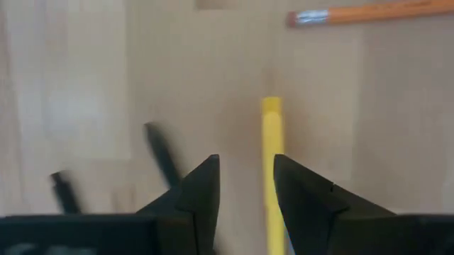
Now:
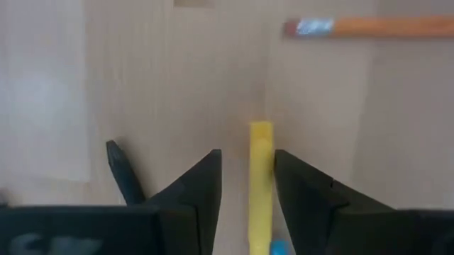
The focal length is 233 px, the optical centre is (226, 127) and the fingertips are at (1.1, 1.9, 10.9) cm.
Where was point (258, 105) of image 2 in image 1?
[267, 85]
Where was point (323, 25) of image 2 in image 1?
[320, 15]
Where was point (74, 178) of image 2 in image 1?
[121, 157]
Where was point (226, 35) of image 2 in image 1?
[239, 30]
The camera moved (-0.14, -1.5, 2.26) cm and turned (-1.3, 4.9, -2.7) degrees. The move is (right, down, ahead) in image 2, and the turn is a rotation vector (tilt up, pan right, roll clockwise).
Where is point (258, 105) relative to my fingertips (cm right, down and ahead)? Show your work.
Same point in image 1: (267, 85)
Lens distortion: small
Without the rotation = (267, 85) rotated by (1.3, -4.9, 2.7) degrees = (249, 82)
Disparity in y = 82 - 105 = -23 px
Pixels from centre = 82 - 127 = -45 px
Depth = (focal length * move down - pixels from centre * move ahead) / disparity = (233 * (-1.5) - (-45) * 2.26) / (-23) = (-349.5 - (-101.7)) / (-23) = -247.8 / (-23) = 10.8 cm
Right of the camera = (x - centre x) * depth / focal length = (258 - 226) * 10.8 / 233 = 1.5 cm
Down from the camera = (y - centre y) * depth / focal length = (105 - 127) * 10.8 / 233 = -1.0 cm
Offset = (right, down, depth) - fingertips = (1.5, -1.0, 10.8) - (1.1, 1.9, 10.9) = (0.4, -2.9, -0.1) cm
Would closing now pinch that exact spot? no
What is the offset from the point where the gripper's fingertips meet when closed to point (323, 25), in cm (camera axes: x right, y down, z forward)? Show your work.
Same point in image 1: (320, 15)
Lens distortion: small
Without the rotation = (320, 15) rotated by (1.3, -4.9, 2.7) degrees = (304, 16)
Disparity in x = 304 - 323 = -19 px
Pixels from centre = 304 - 226 = 78 px
Depth = (focal length * move right - pixels from centre * move ahead) / disparity = (233 * (-0.14) - 78 * 2.26) / (-19) = (-32.62 - 176.28) / (-19) = -208.9 / (-19) = 11.0 cm
Right of the camera = (x - centre x) * depth / focal length = (323 - 226) * 11.0 / 233 = 4.6 cm
Down from the camera = (y - centre y) * depth / focal length = (25 - 127) * 11.0 / 233 = -4.8 cm
Offset = (right, down, depth) - fingertips = (4.6, -4.8, 11.0) - (1.1, 1.9, 10.9) = (3.5, -6.7, 0.1) cm
Would closing now pinch that exact spot? no
